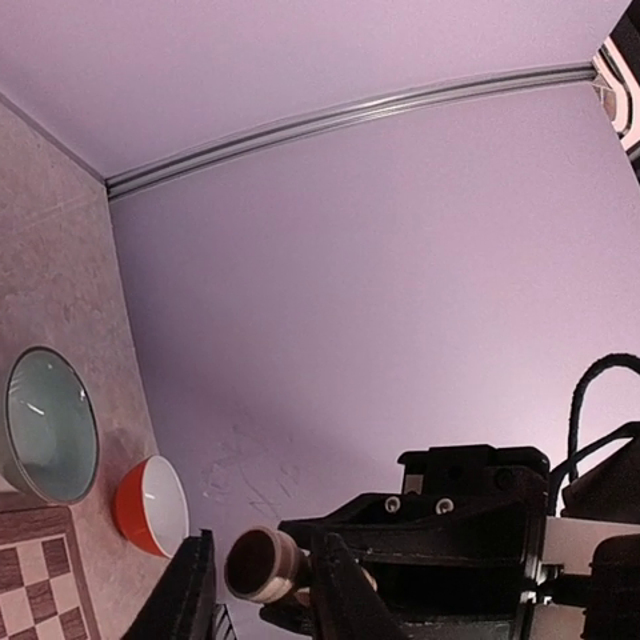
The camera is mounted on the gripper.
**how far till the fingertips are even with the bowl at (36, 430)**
The gripper's remaining advance to be level with the bowl at (36, 430) is 0.211 meters.

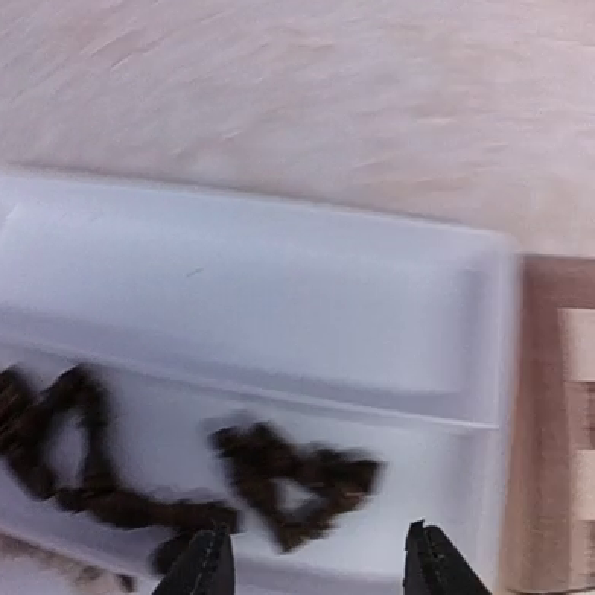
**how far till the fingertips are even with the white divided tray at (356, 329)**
The gripper's remaining advance to be level with the white divided tray at (356, 329) is 0.145 meters.

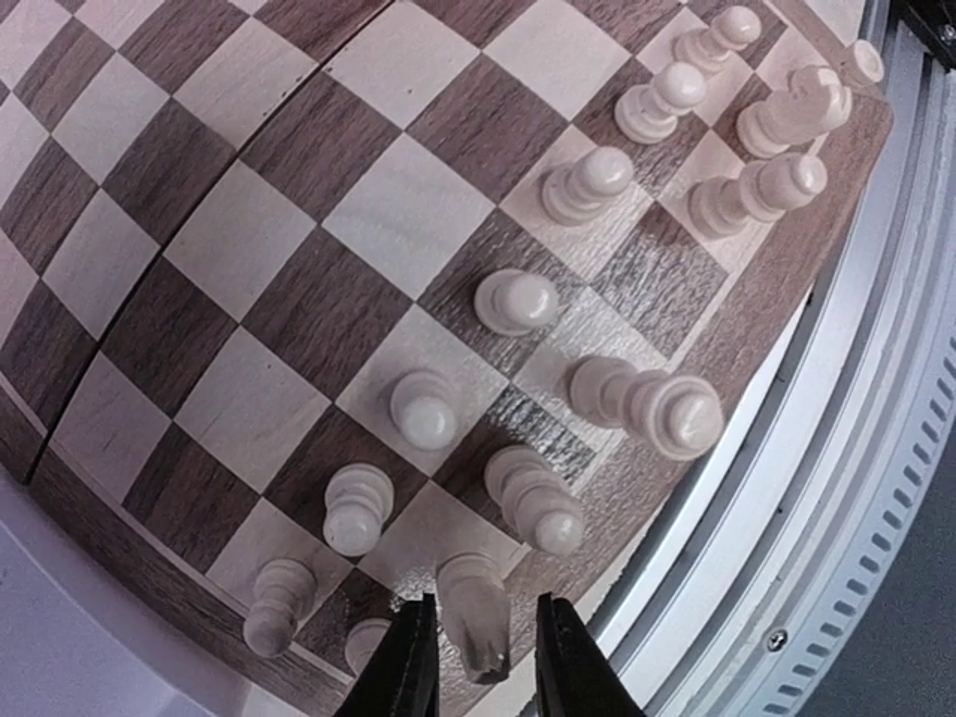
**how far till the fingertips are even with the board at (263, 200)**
The gripper's remaining advance to be level with the board at (263, 200) is 0.060 meters.

